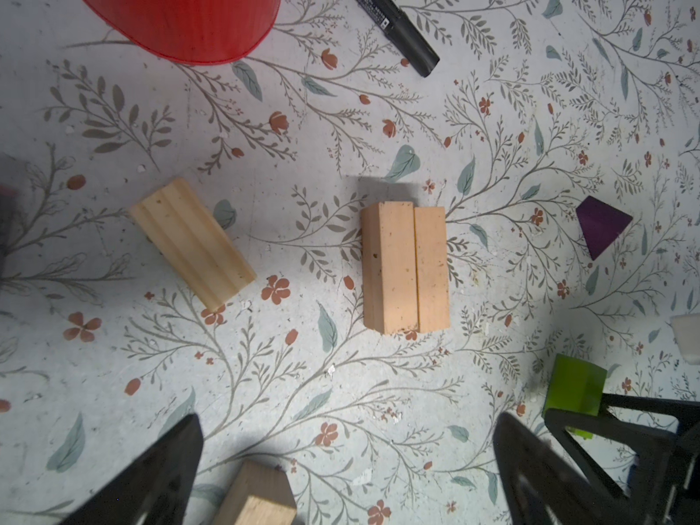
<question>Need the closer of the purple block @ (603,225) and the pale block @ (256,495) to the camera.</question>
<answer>pale block</answer>
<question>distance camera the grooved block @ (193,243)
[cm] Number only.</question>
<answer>14.8</answer>
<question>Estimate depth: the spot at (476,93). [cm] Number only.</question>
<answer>24.1</answer>
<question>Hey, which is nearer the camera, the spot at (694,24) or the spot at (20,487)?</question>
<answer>spot at (20,487)</answer>
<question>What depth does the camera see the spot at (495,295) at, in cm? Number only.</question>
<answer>25.5</answer>
